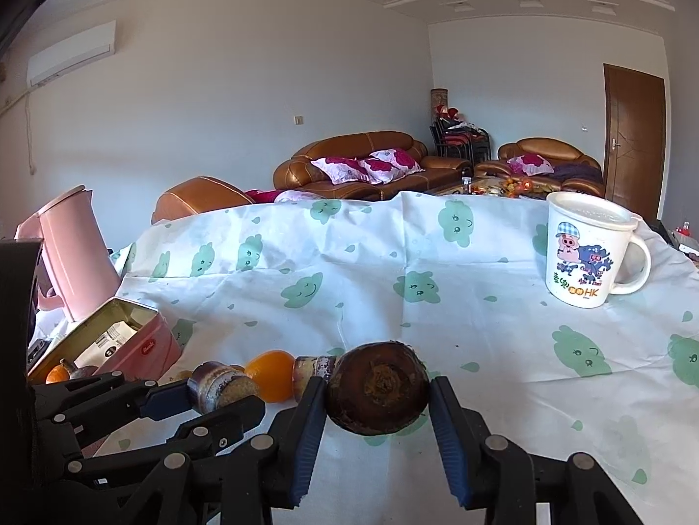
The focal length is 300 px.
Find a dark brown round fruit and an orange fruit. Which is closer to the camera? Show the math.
Dark brown round fruit: pixel (379, 384), depth ≈ 11.0 cm
Orange fruit: pixel (270, 368), depth ≈ 18.4 cm
Depths: 11.0 < 18.4
Closer to the camera: dark brown round fruit
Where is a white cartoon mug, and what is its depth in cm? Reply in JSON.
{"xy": [589, 230], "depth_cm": 20.7}
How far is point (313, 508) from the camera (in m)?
0.130
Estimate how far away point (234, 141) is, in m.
2.123
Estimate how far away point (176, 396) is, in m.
0.134
